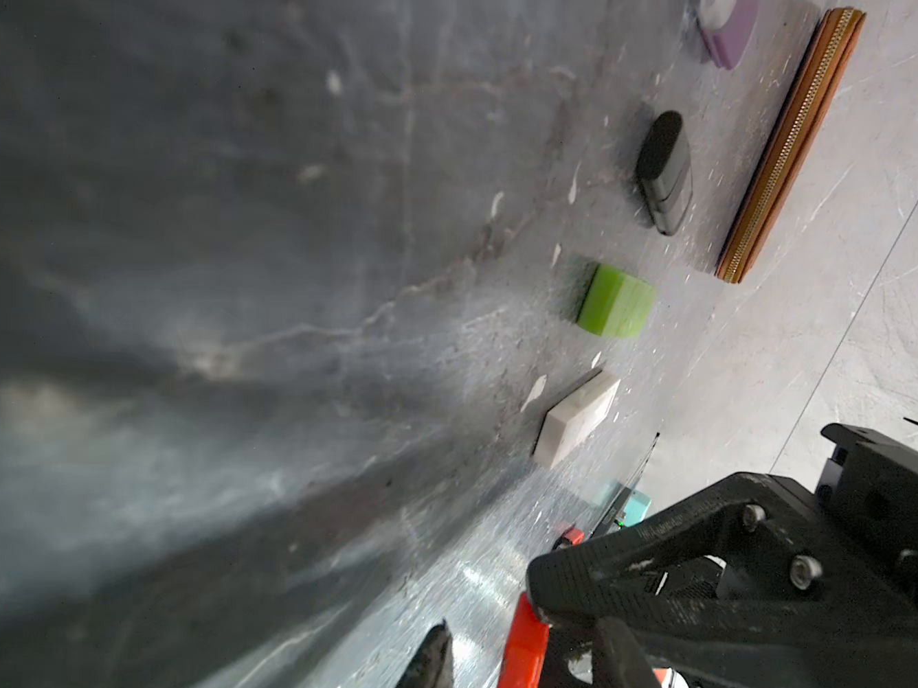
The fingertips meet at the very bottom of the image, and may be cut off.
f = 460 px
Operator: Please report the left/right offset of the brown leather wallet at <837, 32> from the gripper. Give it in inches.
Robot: 8.7 in right
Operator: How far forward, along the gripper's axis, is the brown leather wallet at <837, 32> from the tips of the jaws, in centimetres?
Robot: 33.8 cm
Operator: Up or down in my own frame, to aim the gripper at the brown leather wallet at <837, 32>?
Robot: up
